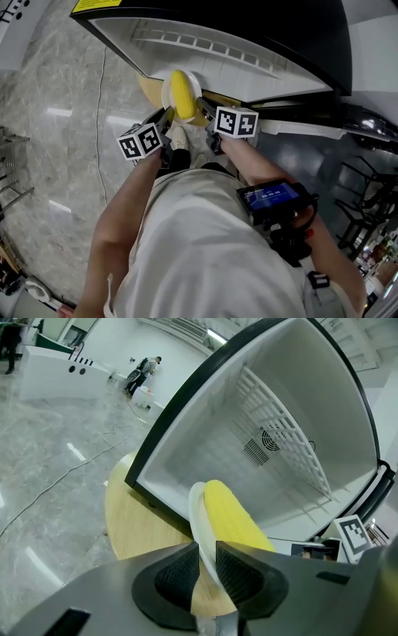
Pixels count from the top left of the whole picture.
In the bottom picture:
Is the round wooden table located at (138,522) less than 34 cm away from where the picture was taken? Write 1 for yes and 0 for no.

1

Is point (243,463) less than 60 cm away from where the picture was taken? Write 1 for yes and 0 for no.

1

Is point (155,430) less than 6 cm away from where the picture was taken? Write 1 for yes and 0 for no.

0

Is point (213,447) less than 47 cm away from where the picture was taken? Write 1 for yes and 0 for no.

1

Is point (106,471) less than 63 cm away from where the picture was taken? Write 1 for yes and 0 for no.

0

Is point (163,528) less than 10 cm away from where the picture was taken? Write 1 for yes and 0 for no.

0

From the camera, how far is point (178,492), in centimetres?

24.3

